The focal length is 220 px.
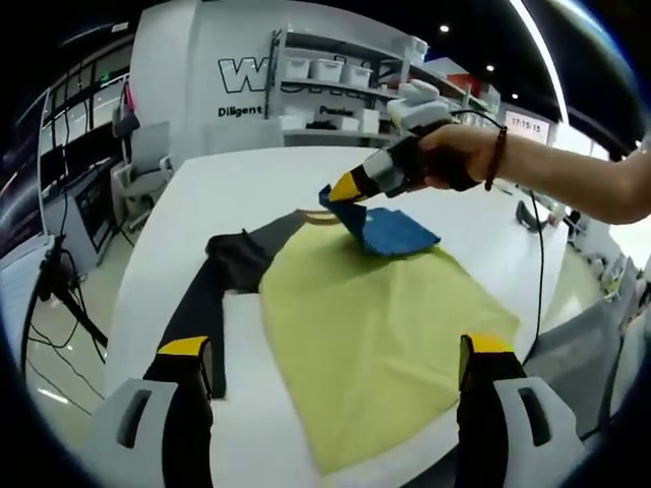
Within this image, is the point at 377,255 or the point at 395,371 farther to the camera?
the point at 377,255

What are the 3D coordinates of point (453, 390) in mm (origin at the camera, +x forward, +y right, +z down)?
(177, 142, 171)

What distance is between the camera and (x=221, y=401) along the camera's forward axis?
155 mm

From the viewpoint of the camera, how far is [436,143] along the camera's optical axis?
0.622ft

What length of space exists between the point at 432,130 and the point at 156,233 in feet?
1.722

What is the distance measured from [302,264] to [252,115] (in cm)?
253.4

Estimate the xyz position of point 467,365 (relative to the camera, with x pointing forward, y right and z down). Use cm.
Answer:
(7.2, 6.2, 5.5)

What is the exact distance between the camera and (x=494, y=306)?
28.6 centimetres

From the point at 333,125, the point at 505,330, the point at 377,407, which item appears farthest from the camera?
the point at 333,125

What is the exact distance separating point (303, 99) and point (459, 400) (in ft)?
9.690

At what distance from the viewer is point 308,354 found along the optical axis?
0.714 ft

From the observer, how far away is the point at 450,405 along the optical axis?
163 mm

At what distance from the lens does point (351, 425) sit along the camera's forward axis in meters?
0.154

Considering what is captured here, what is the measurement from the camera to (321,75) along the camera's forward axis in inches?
66.76

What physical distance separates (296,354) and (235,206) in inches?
14.68

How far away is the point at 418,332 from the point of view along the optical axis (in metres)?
0.248

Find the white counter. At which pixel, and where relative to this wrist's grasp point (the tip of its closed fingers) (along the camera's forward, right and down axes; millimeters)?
[254, 173], offset (535, -248, -284)

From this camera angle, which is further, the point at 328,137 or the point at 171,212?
the point at 328,137
